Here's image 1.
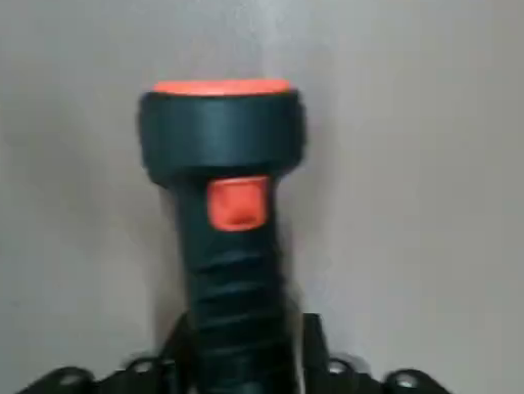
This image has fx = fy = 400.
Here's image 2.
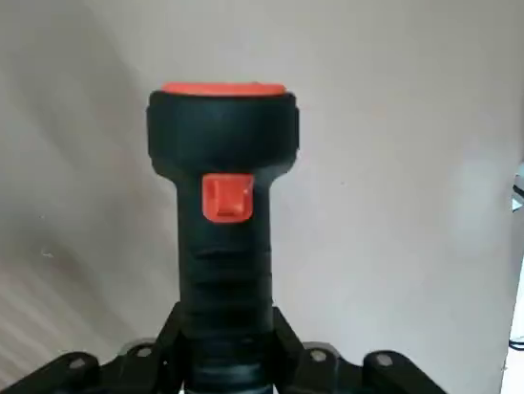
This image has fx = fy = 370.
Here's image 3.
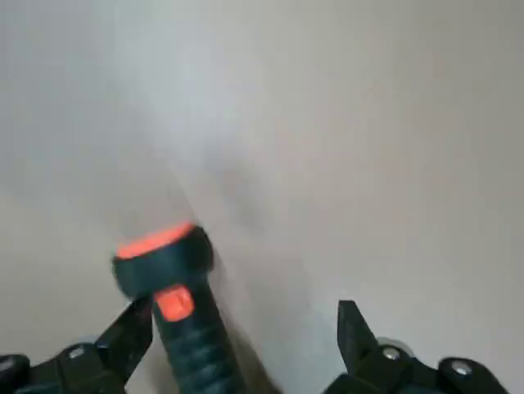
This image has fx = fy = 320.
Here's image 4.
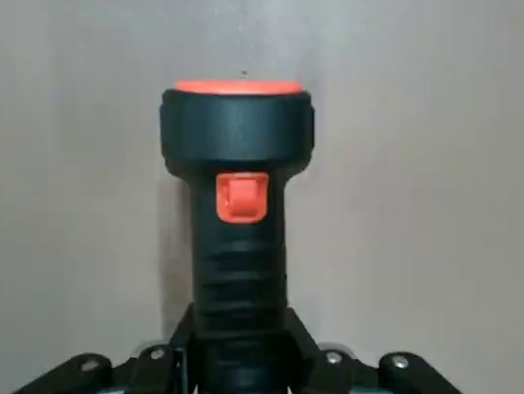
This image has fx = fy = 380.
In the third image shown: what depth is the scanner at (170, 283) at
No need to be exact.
approx. 16 cm
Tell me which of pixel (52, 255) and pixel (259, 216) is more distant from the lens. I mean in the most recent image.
pixel (52, 255)
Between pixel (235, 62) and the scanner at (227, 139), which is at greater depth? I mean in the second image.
pixel (235, 62)
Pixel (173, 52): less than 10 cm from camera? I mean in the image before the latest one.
no
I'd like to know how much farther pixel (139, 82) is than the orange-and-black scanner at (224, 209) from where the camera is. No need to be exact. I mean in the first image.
approx. 5 cm
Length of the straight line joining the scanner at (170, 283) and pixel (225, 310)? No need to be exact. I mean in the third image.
approx. 8 cm
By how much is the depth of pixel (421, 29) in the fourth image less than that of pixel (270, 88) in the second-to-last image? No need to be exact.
4 cm
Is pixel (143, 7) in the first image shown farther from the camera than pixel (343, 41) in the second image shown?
no
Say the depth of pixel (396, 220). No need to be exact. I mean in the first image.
approx. 18 cm
